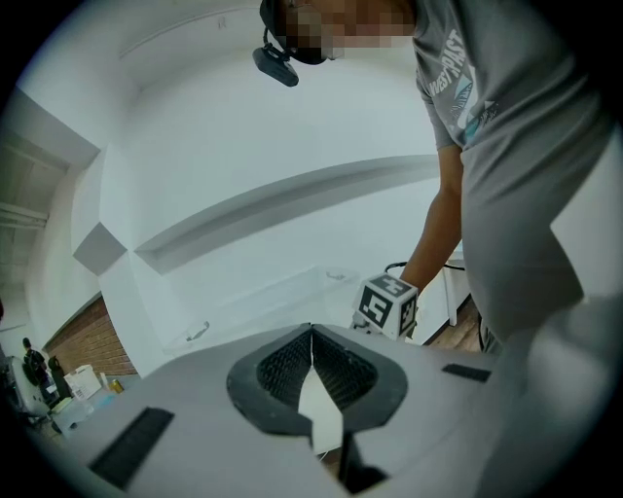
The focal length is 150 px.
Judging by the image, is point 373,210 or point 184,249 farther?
point 373,210

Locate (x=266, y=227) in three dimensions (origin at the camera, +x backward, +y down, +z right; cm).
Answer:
(-71.6, -11.3, -23.2)

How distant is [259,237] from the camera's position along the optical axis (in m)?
0.715

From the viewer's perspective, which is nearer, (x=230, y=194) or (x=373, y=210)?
(x=230, y=194)

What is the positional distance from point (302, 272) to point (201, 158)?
74.8cm

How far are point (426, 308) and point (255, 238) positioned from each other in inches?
53.51

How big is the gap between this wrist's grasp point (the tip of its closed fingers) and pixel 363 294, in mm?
130

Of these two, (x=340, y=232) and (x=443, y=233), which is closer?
(x=443, y=233)

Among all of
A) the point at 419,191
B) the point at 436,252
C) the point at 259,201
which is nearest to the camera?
the point at 436,252

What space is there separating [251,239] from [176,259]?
0.443 m

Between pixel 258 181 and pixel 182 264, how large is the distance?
23.56 inches

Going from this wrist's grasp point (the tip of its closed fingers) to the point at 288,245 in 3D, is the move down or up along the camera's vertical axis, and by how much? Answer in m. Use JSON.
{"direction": "up", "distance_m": 0.074}

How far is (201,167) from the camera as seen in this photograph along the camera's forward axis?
19.81 inches

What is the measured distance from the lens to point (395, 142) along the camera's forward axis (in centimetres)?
68.1

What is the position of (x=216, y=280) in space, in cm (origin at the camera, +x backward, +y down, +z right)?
(-68.2, 16.3, -50.0)

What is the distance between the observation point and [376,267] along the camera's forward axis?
0.850 m

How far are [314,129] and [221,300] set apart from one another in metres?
0.969

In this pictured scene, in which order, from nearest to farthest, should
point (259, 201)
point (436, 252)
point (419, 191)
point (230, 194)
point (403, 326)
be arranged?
point (403, 326), point (436, 252), point (230, 194), point (259, 201), point (419, 191)

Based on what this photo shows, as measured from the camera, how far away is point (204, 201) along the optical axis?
0.516 m

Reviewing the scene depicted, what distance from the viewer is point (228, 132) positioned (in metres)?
0.490

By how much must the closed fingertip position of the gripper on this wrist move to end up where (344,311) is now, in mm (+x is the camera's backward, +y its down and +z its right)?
(-674, 299, 172)

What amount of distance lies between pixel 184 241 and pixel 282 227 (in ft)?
1.768

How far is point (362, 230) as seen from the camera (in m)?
0.823

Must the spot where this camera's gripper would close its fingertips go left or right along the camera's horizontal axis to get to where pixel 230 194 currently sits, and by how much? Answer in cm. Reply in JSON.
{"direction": "left", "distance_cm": 34.5}

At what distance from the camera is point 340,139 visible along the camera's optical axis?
0.598 meters

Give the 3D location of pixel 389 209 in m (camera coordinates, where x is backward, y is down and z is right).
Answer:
(-0.855, -0.255, 0.493)

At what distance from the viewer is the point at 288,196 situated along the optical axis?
2.366 ft
